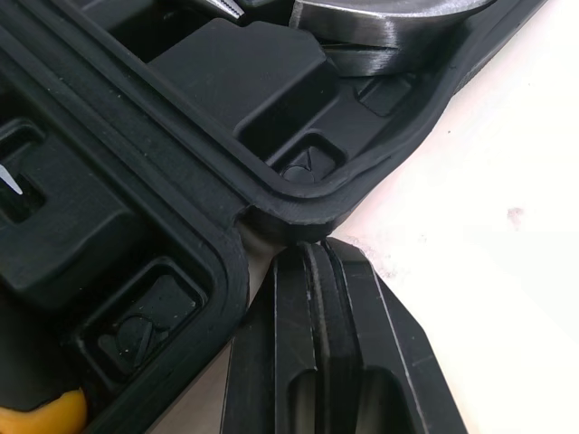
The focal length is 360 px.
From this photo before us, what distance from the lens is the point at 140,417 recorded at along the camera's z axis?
0.064m

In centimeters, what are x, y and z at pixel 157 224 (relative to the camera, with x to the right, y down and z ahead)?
(-2.8, 0.1, 7.8)

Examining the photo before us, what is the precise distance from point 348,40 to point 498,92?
0.061 meters

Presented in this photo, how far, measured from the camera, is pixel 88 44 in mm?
96

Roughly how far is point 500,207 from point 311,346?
0.085 metres

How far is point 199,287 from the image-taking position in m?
0.080

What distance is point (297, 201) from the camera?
7.8cm

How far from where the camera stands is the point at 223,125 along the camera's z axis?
85 mm

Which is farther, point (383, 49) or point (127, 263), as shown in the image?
point (383, 49)

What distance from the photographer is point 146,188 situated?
8.1 cm

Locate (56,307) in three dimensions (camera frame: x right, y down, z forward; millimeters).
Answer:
(-52, 20, 80)

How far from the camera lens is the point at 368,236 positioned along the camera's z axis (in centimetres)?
10.6

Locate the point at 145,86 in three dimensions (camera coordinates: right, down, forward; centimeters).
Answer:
(-3.6, -3.4, 9.0)

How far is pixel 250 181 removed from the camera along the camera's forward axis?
0.264 ft

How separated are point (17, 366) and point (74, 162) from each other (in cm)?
4.6

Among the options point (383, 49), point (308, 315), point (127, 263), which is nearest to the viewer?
point (308, 315)

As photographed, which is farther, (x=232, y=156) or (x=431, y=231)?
(x=431, y=231)

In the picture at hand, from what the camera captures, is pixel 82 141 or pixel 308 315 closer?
pixel 308 315

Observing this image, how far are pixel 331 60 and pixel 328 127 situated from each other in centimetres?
2.1

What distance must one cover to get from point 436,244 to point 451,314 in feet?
0.066

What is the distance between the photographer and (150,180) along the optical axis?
0.081 meters

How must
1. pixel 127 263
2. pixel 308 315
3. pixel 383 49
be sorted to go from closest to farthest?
pixel 308 315 < pixel 127 263 < pixel 383 49
